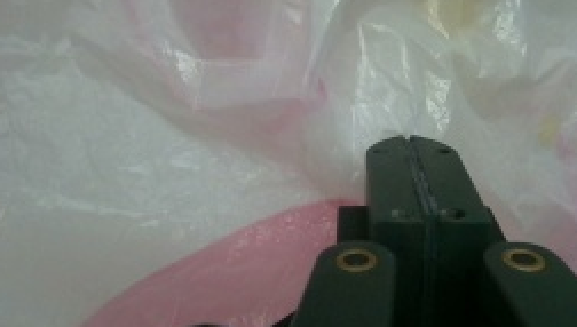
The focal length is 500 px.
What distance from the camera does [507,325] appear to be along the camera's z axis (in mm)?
63

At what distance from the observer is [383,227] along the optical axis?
3.24 inches

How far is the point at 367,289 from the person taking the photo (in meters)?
0.067

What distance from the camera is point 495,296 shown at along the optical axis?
0.067 m

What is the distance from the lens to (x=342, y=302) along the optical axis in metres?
0.065

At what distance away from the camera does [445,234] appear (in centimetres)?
8.0

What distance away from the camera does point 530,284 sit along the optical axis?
65 millimetres

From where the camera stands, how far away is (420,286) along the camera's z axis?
0.269 ft

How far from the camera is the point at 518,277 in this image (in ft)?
0.220
